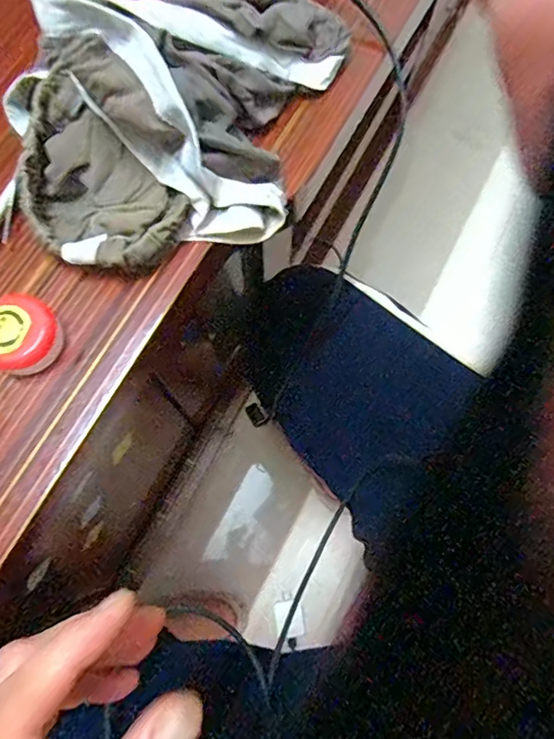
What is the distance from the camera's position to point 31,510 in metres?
0.256

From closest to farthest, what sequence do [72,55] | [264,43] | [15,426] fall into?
[72,55], [15,426], [264,43]

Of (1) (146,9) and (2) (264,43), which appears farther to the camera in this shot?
(2) (264,43)

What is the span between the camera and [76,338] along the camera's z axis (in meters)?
0.281

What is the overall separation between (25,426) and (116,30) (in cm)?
20.1

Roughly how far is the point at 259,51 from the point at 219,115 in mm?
55

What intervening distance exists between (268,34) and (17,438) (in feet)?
0.880

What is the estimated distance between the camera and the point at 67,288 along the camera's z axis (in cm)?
28.7

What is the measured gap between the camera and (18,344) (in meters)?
0.254

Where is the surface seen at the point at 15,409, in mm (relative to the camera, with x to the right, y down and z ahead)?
(-138, 21, 266)

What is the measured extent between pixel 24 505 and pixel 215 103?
0.235m

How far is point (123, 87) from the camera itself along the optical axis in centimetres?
25.2

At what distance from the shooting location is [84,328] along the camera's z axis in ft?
0.930

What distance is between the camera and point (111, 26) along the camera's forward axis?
0.239m

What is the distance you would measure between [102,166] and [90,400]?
0.436 feet

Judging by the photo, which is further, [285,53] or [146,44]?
[285,53]

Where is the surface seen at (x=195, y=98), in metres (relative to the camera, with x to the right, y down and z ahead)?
(-0.044, -0.144, 0.268)

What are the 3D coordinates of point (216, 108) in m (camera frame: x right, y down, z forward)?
(-0.033, -0.144, 0.279)

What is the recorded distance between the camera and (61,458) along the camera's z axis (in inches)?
10.23

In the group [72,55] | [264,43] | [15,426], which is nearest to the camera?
[72,55]

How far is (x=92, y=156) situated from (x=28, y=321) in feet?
0.335

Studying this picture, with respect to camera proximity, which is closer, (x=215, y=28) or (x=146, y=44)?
(x=146, y=44)

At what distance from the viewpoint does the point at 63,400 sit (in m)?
0.269
